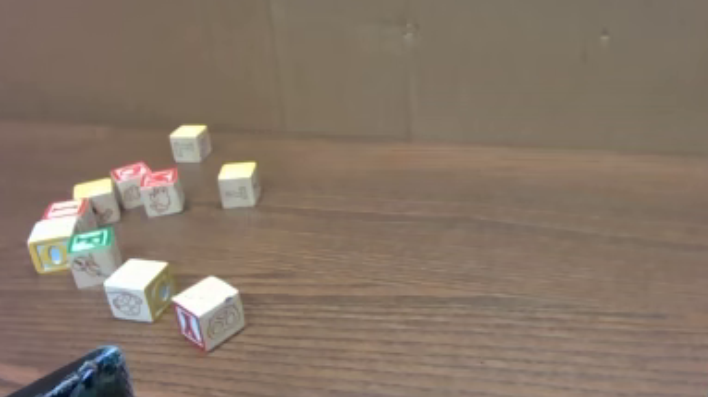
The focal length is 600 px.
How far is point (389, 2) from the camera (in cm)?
59.7
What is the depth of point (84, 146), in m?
0.69
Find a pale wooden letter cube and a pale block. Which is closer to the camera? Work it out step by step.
Pale wooden letter cube: at (209, 312), depth ≈ 36.2 cm
Pale block: at (95, 253), depth ≈ 42.8 cm
Comparison: 36.2 < 42.8
Closer: pale wooden letter cube
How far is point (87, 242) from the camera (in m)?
0.43
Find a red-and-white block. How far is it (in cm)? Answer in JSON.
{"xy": [159, 183], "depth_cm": 51.8}
